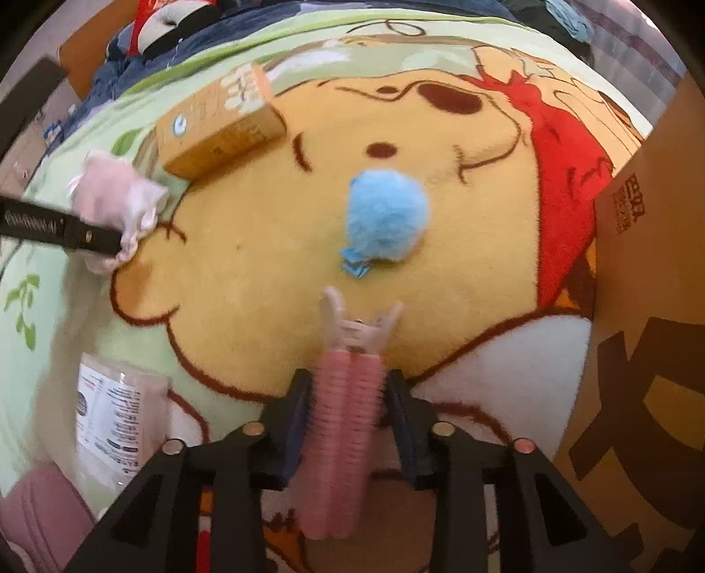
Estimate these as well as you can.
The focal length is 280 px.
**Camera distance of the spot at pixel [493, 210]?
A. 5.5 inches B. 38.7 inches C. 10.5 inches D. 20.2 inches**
A

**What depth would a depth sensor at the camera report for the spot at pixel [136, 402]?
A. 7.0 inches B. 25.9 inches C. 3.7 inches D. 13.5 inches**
C

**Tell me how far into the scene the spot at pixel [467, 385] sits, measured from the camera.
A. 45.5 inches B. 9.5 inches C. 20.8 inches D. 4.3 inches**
D

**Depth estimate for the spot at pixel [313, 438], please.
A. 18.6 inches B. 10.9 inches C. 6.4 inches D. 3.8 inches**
D

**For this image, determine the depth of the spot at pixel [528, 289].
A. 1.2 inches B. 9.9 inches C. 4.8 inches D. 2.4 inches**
C

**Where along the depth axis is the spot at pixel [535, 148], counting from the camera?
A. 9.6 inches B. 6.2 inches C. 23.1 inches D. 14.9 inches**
B

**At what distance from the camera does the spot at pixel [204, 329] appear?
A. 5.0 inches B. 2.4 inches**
A

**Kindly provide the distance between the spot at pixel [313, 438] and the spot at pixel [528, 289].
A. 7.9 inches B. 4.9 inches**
B

